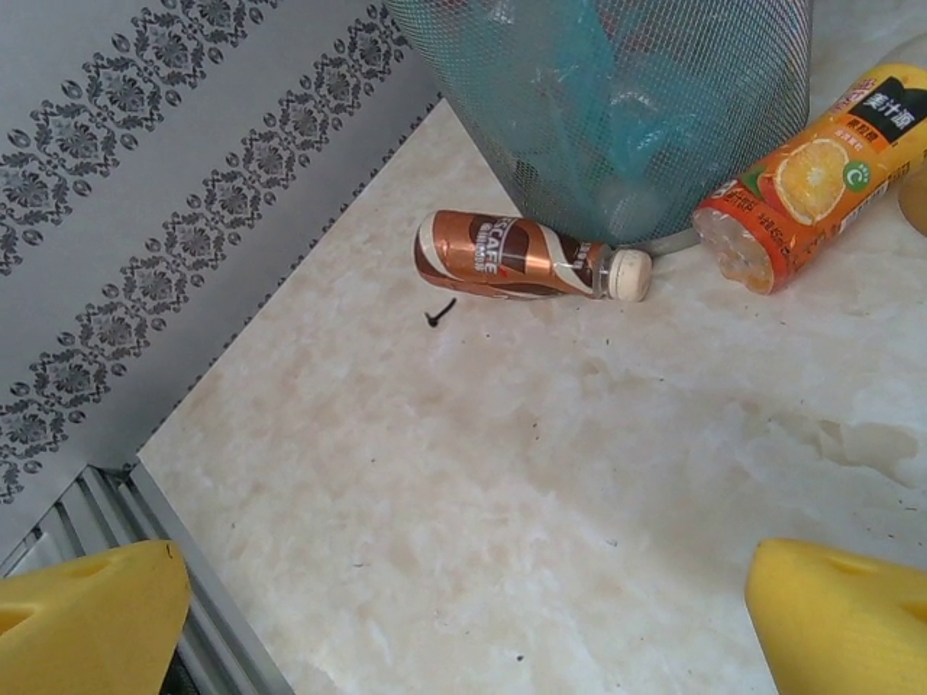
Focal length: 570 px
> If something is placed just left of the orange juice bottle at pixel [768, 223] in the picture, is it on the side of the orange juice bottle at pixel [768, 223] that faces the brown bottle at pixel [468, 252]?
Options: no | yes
yes
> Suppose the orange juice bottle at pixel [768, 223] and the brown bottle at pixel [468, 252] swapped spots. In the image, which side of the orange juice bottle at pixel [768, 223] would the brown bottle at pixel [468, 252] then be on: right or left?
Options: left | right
right
